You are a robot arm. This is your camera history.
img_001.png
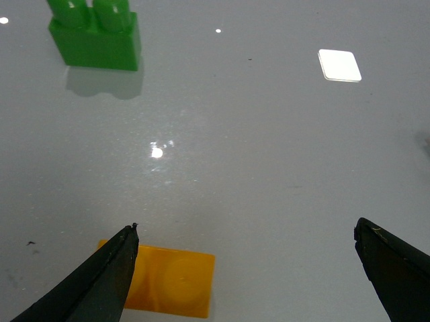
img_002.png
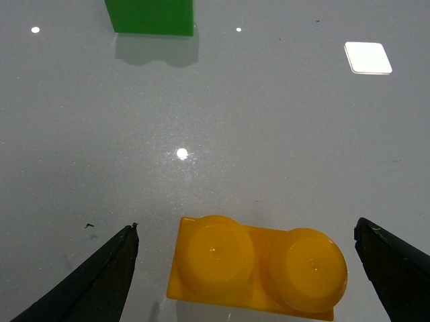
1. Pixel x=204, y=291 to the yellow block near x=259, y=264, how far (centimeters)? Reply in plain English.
About 2.1cm.
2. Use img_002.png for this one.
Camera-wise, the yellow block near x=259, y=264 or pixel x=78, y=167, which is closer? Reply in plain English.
The yellow block near x=259, y=264 is in front.
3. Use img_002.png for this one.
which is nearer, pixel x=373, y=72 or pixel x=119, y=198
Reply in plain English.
Pixel x=119, y=198, by the look of it.
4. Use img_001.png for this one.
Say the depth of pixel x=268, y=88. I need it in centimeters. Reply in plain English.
About 26.5cm.
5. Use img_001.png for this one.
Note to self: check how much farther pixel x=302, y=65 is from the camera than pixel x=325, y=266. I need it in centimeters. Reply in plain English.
Approximately 9.5cm.
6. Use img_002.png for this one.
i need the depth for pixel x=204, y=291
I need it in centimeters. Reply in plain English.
Somewhere near 8.3cm.
